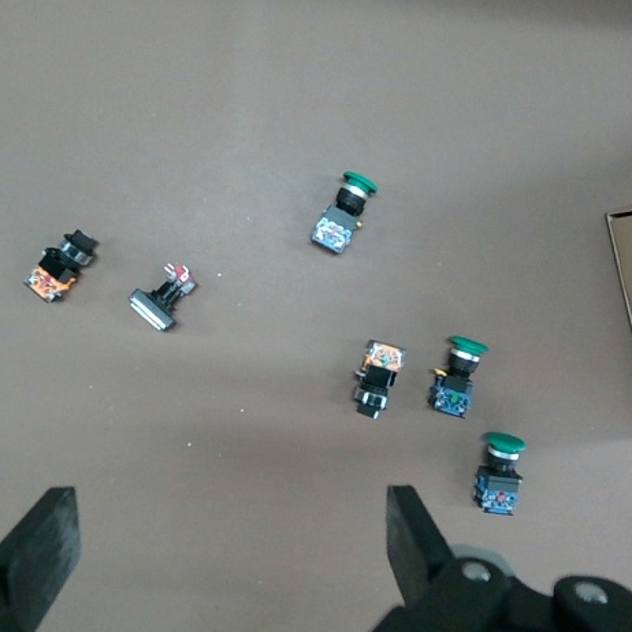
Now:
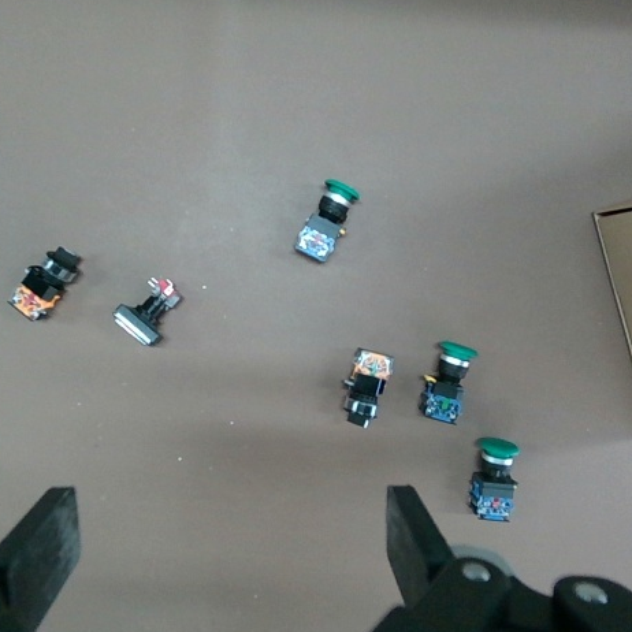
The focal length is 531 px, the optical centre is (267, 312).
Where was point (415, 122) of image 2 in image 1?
[434, 118]
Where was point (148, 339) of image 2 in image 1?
[163, 325]
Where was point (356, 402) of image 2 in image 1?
[367, 393]
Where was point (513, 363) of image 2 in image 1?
[522, 359]
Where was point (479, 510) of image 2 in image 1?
[484, 504]
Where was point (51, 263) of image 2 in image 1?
[68, 245]
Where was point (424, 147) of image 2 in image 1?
[442, 143]
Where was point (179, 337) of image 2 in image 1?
[193, 323]
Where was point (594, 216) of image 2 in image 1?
[607, 217]
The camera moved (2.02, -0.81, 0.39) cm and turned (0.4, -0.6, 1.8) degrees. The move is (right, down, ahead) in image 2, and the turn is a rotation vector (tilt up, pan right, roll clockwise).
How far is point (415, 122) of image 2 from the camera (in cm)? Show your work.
In image 1: (434, 118)
Lens distortion: small
Without the rotation = (434, 118) rotated by (-0.4, 0.6, -1.8) degrees = (434, 116)
Parallax in x = 434 − 415 = 19 px
Pixels from centre = 434 − 267 = 167 px
Depth = (focal length × move right − pixels from centre × move ahead) / parallax = (531 × 2.02 − 167 × 0.39) / 19 = (1072.62 − 65.13) / 19 = 1007.49 / 19 = 53.0 cm
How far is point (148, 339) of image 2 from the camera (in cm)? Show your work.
In image 1: (163, 325)
Lens distortion: small
Without the rotation = (163, 325) rotated by (-0.4, 0.6, -1.8) degrees = (169, 332)
Parallax in x = 169 − 148 = 21 px
Pixels from centre = 169 − 267 = -98 px
Depth = (focal length × move right − pixels from centre × move ahead) / parallax = (531 × 2.02 − (-98) × 0.39) / 21 = (1072.62 − (-38.22)) / 21 = 1110.84 / 21 = 52.9 cm
